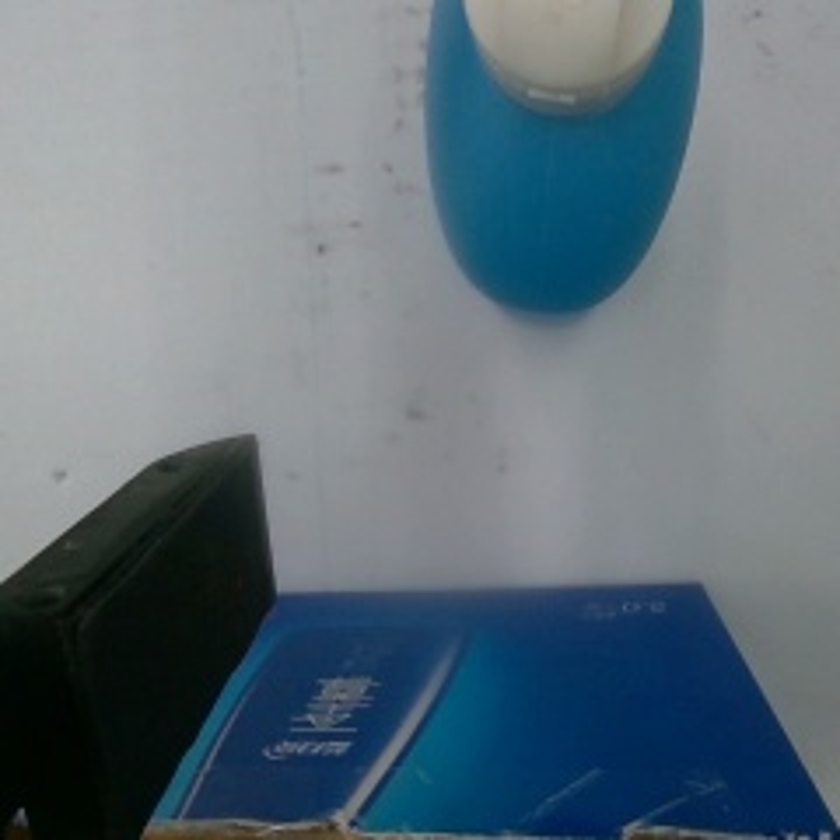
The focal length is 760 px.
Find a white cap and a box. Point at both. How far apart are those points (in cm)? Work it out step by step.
White cap: at (565, 47), depth: about 11.9 cm
Box: at (509, 712), depth: about 21.3 cm
Difference in the image plane: about 14.1 cm
Depth difference = 21.3 - 11.9 = 9.4 cm
Straight-line distance = sqrt(difference in the image plane^2 + depth difference^2) = sqrt(14.1^2 + 9.4^2) = 16.9 cm
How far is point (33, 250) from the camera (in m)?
0.318
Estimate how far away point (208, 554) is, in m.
0.081
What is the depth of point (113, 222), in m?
0.315
